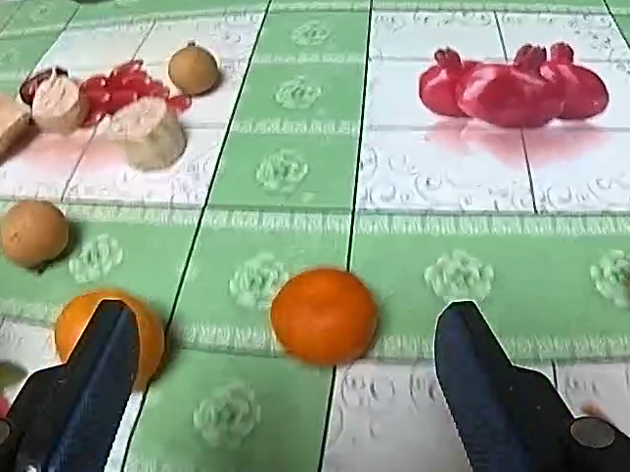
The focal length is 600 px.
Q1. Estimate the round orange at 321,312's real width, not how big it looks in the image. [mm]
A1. 31 millimeters

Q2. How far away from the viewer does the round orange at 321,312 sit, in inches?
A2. 6.7 inches

